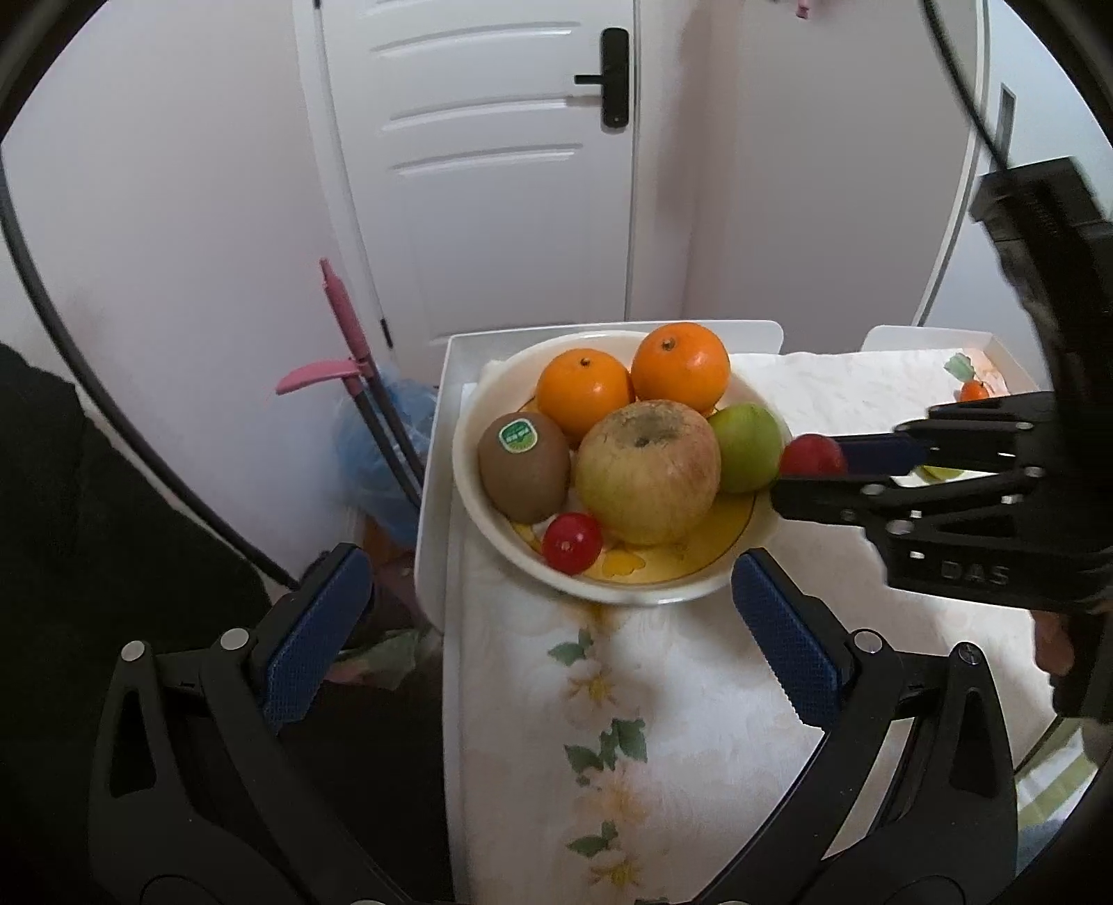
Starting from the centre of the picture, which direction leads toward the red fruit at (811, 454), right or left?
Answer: Right
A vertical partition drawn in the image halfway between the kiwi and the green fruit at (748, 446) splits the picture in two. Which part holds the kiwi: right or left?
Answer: Left
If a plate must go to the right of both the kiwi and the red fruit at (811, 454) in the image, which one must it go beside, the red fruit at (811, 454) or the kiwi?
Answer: The red fruit
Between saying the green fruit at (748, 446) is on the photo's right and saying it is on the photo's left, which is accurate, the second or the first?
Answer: The first
